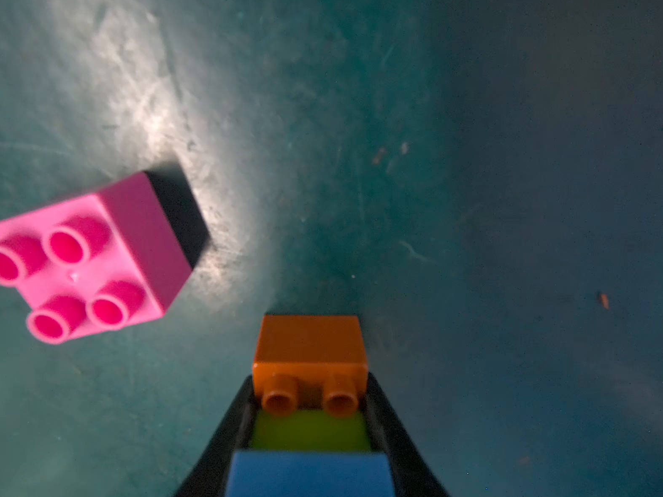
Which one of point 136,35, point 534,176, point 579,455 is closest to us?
point 136,35

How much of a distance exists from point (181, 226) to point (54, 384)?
0.277 ft

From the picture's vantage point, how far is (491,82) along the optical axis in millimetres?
71

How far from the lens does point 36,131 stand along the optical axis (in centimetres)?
6.4

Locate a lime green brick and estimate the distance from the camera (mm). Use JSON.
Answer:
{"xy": [310, 429], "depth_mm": 72}

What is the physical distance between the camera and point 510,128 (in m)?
0.076

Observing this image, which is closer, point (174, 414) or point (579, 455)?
point (174, 414)

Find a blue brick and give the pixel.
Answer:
[310, 476]

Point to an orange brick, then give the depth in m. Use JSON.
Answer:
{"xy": [308, 347], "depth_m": 0.079}

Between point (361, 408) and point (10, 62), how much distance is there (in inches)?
4.65

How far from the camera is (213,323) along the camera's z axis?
9.2 centimetres

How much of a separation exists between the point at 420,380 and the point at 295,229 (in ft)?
0.234

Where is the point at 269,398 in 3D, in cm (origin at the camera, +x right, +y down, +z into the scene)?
(-1.6, 3.6, 7.2)

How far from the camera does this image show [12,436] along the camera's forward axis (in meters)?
0.107

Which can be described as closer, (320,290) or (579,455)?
(320,290)

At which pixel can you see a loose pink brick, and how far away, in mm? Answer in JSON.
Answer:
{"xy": [87, 259], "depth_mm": 55}

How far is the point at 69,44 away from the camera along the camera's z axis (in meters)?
0.058

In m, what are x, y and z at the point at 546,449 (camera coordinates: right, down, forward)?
(0.088, 0.078, 0.131)

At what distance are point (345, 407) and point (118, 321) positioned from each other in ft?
0.195

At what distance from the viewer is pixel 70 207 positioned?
54 millimetres

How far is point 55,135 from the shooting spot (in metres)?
0.065
